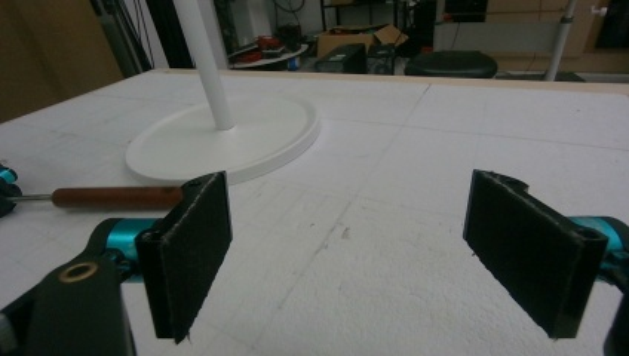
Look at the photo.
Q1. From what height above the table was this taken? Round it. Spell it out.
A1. six inches

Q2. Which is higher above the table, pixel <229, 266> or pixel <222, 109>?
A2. pixel <222, 109>

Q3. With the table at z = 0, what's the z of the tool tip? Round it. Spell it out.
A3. three inches

